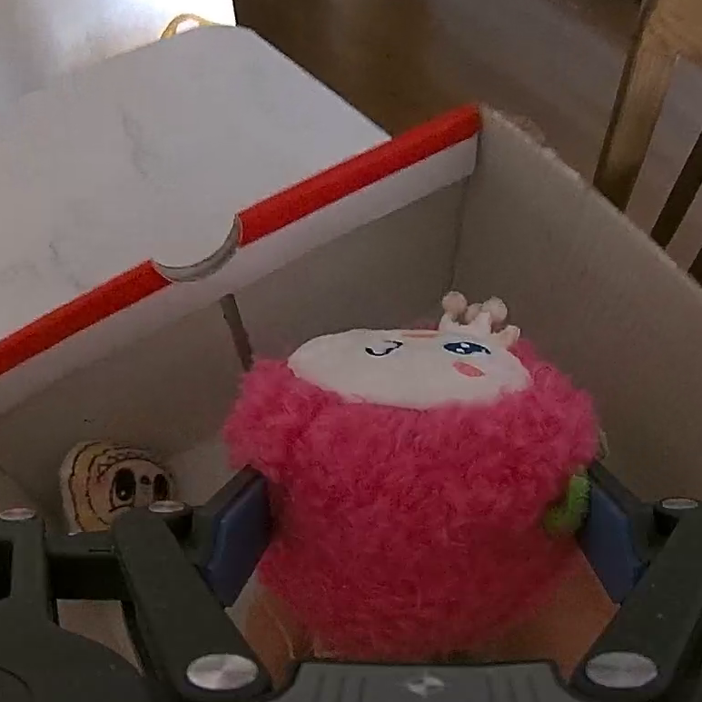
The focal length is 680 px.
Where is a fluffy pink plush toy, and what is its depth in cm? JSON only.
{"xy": [421, 459], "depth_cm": 12.1}
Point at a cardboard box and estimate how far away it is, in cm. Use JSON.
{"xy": [462, 202], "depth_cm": 25.5}
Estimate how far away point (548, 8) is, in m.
1.821
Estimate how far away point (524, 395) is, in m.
0.132
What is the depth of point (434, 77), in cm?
158.3
